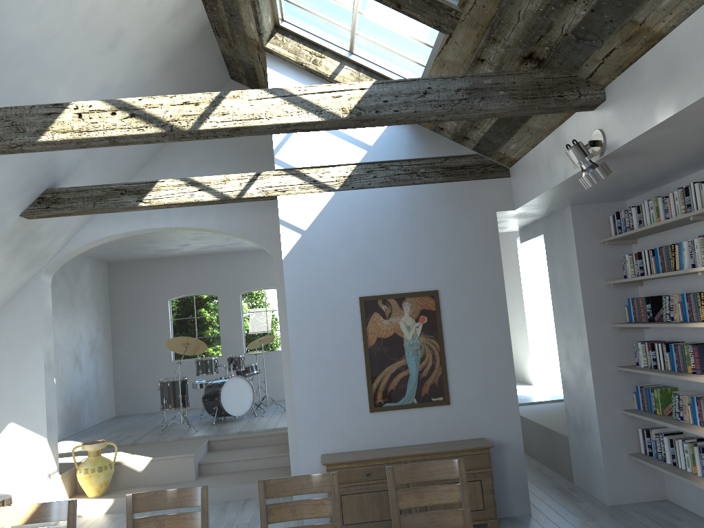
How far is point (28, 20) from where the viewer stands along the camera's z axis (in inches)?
154

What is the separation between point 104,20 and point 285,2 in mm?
1585

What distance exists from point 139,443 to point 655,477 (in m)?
6.34

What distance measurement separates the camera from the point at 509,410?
18.3 ft

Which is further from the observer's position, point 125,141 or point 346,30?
point 346,30

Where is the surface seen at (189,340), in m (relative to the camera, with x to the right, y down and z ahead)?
(-2.47, 1.16, 9.26)

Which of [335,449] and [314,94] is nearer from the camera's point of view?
[314,94]

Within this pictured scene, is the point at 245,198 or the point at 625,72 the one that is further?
the point at 245,198

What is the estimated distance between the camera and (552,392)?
9.43 meters

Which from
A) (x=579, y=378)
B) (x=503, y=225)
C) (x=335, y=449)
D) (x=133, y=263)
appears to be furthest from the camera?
(x=133, y=263)

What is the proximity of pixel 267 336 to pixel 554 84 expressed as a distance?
7.16m

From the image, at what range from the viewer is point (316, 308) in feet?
18.3

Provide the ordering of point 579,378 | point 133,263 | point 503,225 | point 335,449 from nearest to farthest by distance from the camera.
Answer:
point 335,449 → point 579,378 → point 503,225 → point 133,263

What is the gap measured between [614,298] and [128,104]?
4.50m

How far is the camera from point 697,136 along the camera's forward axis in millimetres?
3638

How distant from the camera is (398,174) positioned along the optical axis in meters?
5.76

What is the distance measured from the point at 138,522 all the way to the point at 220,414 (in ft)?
20.4

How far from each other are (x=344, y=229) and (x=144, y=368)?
7.58 m

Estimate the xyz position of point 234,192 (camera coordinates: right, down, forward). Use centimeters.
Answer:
(-109, -67, 567)

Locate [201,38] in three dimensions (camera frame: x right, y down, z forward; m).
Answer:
(-1.45, -2.16, 5.84)

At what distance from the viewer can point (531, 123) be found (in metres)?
4.74

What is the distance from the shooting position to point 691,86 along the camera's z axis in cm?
299

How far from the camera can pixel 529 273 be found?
10.6 m
